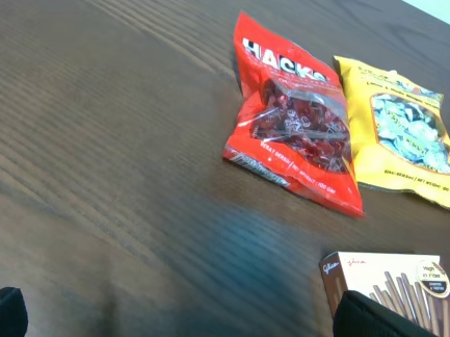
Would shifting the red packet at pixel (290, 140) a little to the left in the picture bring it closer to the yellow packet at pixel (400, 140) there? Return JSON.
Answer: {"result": "no"}
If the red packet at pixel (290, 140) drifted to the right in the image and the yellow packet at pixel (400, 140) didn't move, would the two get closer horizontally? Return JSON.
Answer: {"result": "yes"}
